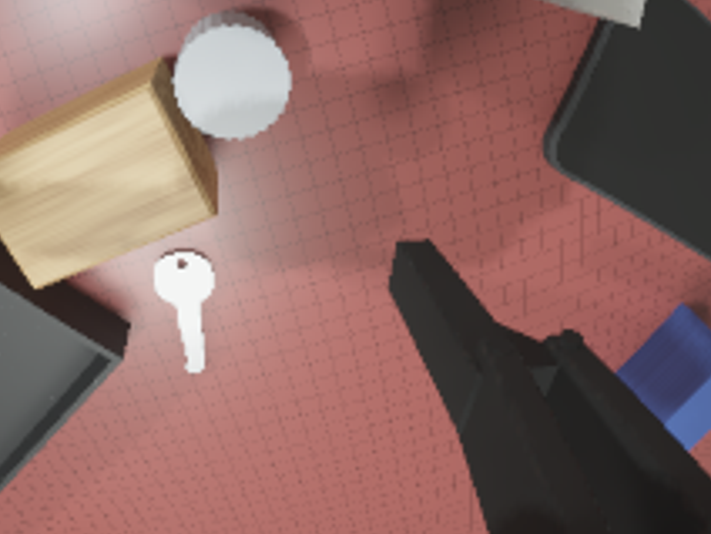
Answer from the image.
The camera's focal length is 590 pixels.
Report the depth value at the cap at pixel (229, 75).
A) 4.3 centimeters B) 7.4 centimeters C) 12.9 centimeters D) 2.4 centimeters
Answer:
C
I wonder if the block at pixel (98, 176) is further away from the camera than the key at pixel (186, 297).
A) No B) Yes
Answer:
A
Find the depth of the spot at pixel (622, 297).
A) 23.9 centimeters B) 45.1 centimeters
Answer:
A
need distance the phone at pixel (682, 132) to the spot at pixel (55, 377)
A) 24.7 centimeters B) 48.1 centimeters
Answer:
A
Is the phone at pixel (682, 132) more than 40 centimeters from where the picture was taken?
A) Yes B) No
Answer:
B
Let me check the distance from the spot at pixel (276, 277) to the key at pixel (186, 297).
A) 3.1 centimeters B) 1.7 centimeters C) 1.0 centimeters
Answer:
A
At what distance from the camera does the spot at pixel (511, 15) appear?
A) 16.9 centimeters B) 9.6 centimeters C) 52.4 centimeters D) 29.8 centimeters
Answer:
A
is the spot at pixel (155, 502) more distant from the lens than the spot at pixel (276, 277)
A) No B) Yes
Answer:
B
